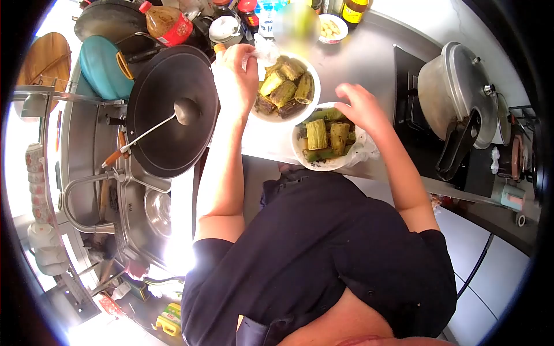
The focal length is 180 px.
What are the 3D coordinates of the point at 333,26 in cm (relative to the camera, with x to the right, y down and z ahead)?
(18.0, -42.5, 41.2)

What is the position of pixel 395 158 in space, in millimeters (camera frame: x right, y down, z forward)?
(235, -7, 292)

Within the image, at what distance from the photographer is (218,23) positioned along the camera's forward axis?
1.298 ft

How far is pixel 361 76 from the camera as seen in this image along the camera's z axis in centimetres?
48.7

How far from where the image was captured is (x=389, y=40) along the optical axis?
0.43 meters

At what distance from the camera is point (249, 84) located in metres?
0.25

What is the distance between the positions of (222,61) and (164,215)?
91.6 centimetres

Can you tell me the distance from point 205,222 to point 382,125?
382 millimetres

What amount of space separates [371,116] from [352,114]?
0.136 feet

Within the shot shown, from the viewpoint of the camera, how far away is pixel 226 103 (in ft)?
0.89

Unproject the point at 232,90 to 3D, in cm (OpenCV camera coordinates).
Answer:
(-6.7, -11.0, 25.2)

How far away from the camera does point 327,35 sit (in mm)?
436

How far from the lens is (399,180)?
0.29 m

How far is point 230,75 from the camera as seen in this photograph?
23.8 centimetres

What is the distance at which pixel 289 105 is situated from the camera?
1.475 feet
